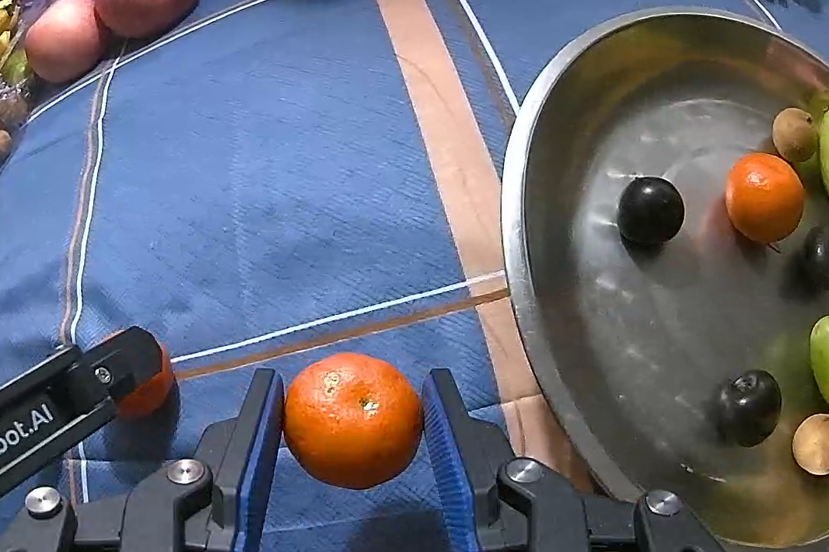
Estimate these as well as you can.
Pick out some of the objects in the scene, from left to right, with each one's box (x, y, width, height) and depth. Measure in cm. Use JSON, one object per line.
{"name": "green fruit", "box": [1, 47, 29, 39], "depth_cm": 30.1}
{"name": "black plum", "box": [617, 176, 68, 70], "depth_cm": 14.7}

